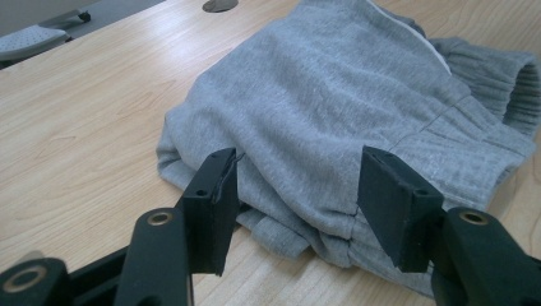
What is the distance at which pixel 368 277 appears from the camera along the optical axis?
0.142 metres

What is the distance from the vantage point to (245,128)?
168 millimetres

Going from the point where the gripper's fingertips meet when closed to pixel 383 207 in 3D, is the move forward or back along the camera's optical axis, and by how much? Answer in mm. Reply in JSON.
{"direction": "back", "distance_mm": 30}

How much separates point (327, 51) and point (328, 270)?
0.139m

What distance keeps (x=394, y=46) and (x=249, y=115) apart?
10.4 centimetres

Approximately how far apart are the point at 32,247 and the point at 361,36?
252mm

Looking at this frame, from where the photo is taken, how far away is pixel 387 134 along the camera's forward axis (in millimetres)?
144

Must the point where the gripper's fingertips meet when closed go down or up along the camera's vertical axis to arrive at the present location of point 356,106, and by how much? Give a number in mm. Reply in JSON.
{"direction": "up", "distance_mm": 34}

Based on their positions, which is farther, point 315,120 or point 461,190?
point 315,120

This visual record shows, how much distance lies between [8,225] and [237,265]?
160mm

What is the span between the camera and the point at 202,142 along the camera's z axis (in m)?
0.170

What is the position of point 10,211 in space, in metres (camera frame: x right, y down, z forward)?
(-0.180, 0.040, 0.190)

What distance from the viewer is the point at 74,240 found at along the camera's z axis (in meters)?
0.171

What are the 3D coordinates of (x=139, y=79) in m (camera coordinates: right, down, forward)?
(-0.132, -0.074, 0.277)

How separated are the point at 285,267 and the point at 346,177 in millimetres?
64

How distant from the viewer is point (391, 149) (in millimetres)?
134

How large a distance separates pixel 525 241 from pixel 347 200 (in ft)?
0.364

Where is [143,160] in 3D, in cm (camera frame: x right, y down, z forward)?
(-9.6, 0.5, 20.8)

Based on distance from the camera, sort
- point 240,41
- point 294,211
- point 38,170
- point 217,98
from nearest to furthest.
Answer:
point 294,211
point 217,98
point 38,170
point 240,41

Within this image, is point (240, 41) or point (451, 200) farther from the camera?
point (240, 41)

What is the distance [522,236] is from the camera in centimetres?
14.9

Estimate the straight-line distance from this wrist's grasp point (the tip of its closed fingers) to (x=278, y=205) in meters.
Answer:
0.040

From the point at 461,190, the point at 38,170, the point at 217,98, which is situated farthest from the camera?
the point at 38,170

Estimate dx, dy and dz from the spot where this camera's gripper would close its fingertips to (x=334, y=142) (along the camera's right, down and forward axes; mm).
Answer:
(23, -13, 28)

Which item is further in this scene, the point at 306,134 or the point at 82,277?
the point at 306,134

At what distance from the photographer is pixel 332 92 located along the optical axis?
0.164 metres

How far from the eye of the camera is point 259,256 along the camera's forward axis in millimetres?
154
